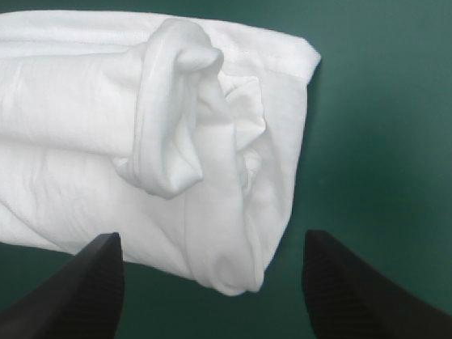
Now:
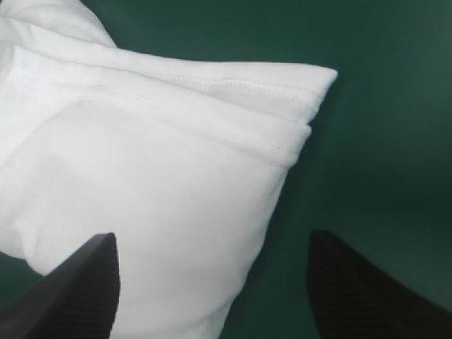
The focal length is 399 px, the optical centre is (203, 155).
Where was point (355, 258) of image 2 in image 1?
on the gripper
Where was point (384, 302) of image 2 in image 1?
on the gripper
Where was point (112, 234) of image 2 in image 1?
on the gripper
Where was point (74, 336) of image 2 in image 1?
on the gripper
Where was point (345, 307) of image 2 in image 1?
on the gripper
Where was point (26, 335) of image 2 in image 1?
on the gripper
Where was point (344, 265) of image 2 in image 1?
on the gripper
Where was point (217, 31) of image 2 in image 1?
out of view
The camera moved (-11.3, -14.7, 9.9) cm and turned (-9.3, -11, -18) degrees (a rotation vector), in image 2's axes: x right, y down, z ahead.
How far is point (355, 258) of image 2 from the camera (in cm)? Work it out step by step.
In image 1: it moves with the camera, so can't triangulate
Estimated depth ≈ 9.9 cm
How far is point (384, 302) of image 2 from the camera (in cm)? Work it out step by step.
In image 1: it moves with the camera, so can't triangulate
Estimated depth ≈ 8.0 cm
